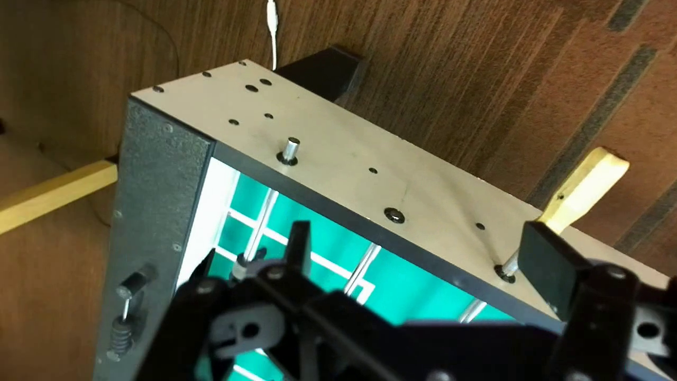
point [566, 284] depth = 5.0 inches
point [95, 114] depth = 66.9 inches
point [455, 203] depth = 22.0 inches
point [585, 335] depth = 3.3 inches
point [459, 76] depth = 47.0 inches
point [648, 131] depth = 44.5 inches
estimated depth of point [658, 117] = 43.6 inches
